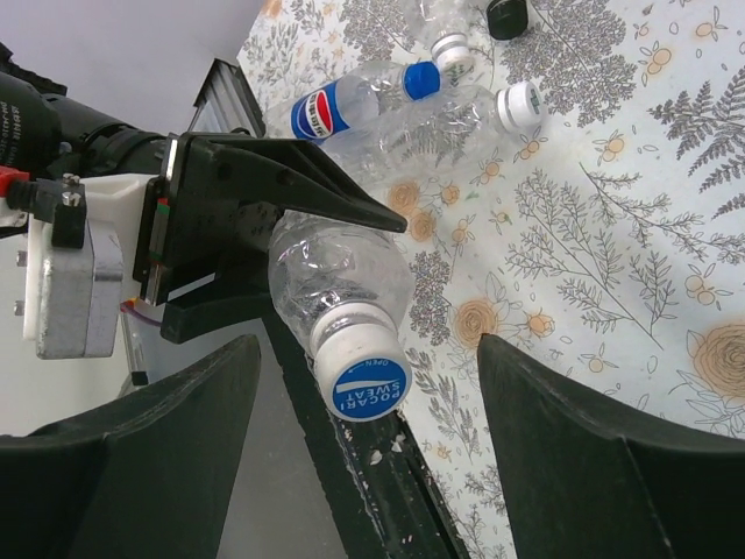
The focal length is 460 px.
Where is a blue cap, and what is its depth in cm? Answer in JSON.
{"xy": [420, 76], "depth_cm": 38.6}
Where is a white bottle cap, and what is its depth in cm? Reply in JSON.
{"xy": [363, 372], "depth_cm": 14.0}
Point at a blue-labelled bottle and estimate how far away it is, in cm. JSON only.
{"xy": [376, 87], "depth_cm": 41.8}
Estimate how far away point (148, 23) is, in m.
0.691
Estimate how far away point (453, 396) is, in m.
0.379
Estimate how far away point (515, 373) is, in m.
0.111
